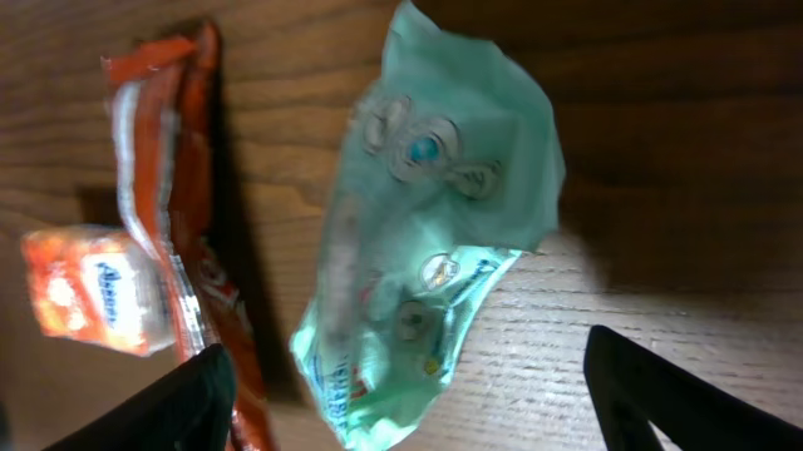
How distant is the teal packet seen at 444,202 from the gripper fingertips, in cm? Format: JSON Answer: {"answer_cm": 4.2}
